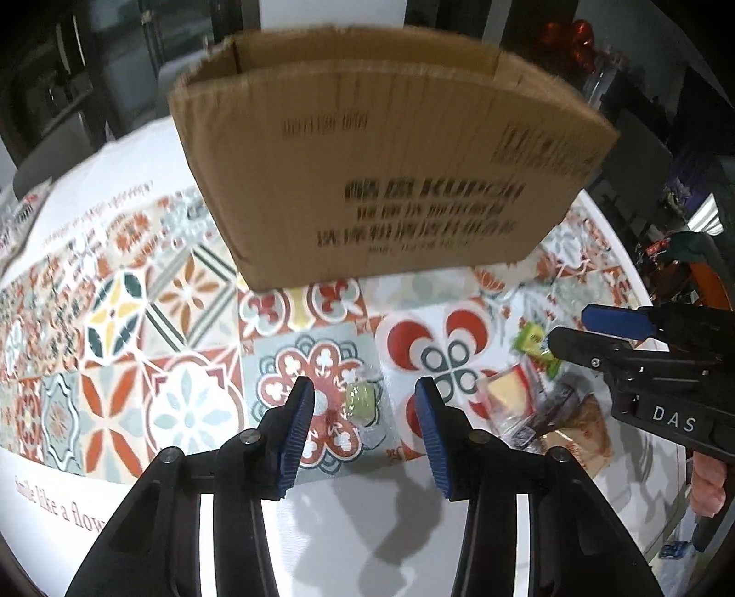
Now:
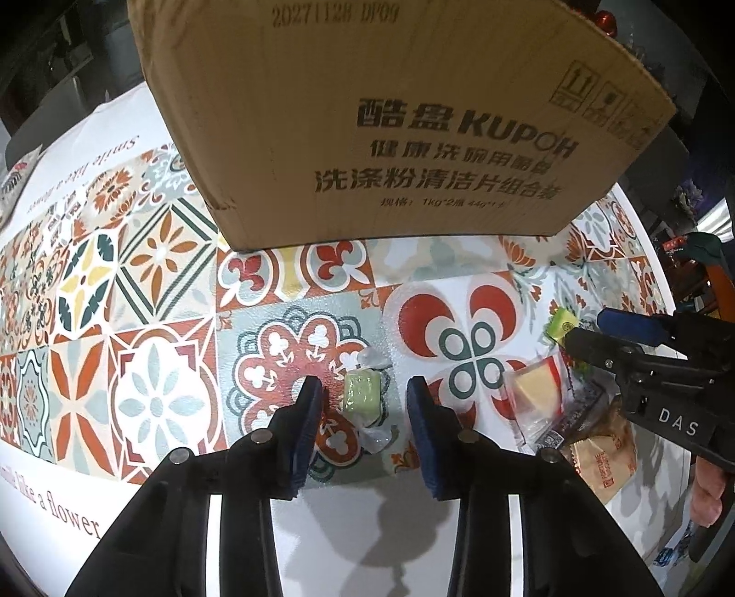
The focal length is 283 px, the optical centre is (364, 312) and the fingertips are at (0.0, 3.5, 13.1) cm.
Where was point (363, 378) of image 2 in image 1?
[361, 389]
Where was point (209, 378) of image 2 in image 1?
[236, 394]
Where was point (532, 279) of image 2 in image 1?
[502, 301]
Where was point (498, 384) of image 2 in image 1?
[473, 389]
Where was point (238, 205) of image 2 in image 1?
[257, 258]
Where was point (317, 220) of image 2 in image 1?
[319, 266]
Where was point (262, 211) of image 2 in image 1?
[276, 261]
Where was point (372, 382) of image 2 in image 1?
[368, 392]
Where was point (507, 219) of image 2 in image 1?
[475, 253]
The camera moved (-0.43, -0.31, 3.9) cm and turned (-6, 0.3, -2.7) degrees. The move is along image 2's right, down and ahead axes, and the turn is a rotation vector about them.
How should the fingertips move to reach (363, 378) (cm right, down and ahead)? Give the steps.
In image 1: (361, 389)
Lens distortion: small
Without the rotation = (361, 389) rotated by (6, -0.3, 2.7) degrees = (357, 358)
Disparity in y = 358 - 378 = -20 px
Pixels from centre = 358 - 312 = 46 px
Depth = (focal length * move down - pixels from centre * move ahead) / disparity = (283 * (-0.31) - 46 * 3.9) / (-20) = (-87.73 - 179.4) / (-20) = -267.13 / (-20) = 13.4 cm
Right of the camera = (x - centre x) * depth / focal length = (363 - 364) * 13.4 / 283 = 0.0 cm
Down from the camera = (y - centre y) * depth / focal length = (378 - 312) * 13.4 / 283 = 3.1 cm
Offset = (right, down, depth) - fingertips = (0.0, 3.1, 13.4) - (0.0, 3.5, 13.1) = (0.0, -0.4, 0.3) cm
Between the fingers? yes
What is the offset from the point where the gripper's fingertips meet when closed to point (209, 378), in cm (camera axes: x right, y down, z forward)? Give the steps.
In image 1: (236, 394)
Lens distortion: too large to triangulate
Depth by eye ~ 13.2 cm
Right of the camera ~ -8.2 cm
Down from the camera ~ 3.5 cm
Offset = (right, down, depth) - fingertips = (-8.2, 3.5, 13.2) - (0.0, 3.5, 13.1) = (-8.2, 0.0, 0.1) cm
Between the fingers? no
